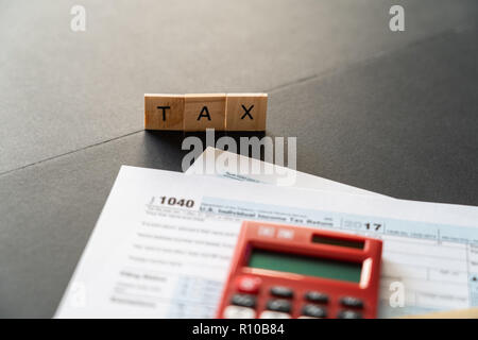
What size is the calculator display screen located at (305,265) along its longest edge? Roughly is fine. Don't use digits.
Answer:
Four centimetres.
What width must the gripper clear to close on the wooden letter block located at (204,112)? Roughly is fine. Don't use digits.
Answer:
Two centimetres.
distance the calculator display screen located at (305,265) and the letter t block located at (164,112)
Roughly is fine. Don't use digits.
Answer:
Ten centimetres.
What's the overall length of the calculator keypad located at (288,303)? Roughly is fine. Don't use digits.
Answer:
Five centimetres.
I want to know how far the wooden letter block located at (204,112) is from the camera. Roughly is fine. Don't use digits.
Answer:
Forty centimetres.
